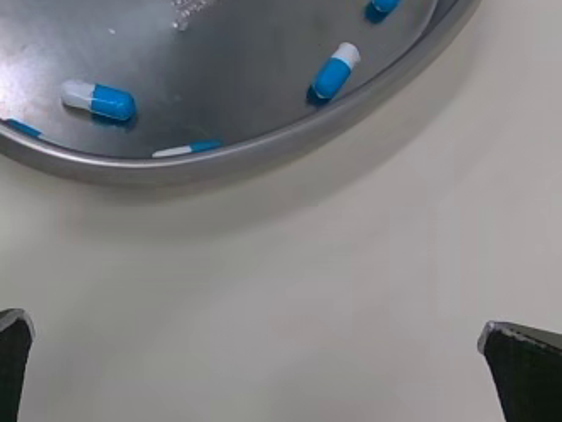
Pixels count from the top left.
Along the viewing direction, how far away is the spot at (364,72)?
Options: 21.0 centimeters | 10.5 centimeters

21.0 centimeters

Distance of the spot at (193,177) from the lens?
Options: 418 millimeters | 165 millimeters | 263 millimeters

165 millimeters

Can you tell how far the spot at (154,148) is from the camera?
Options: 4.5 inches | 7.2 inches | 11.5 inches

7.2 inches

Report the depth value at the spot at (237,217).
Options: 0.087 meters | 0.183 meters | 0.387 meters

0.183 meters

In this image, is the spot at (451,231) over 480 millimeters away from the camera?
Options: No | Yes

No

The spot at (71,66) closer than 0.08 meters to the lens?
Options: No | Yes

No

